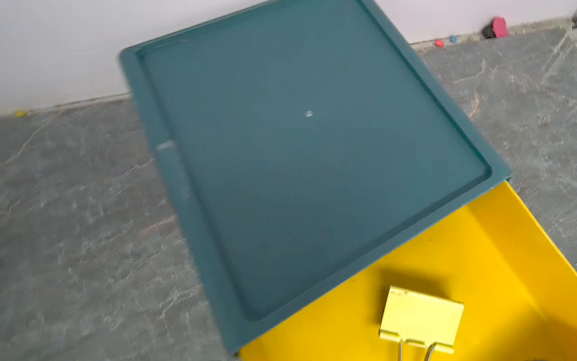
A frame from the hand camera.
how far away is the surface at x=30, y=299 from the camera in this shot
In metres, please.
0.445 metres.
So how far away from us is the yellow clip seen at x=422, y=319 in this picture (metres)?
0.217 metres.
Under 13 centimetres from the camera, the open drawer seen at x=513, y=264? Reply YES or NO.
NO.
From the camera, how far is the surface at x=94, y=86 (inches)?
21.9 inches.
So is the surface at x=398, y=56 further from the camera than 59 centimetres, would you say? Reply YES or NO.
NO.
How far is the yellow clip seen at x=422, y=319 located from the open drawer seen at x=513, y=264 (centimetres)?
8.3 centimetres.
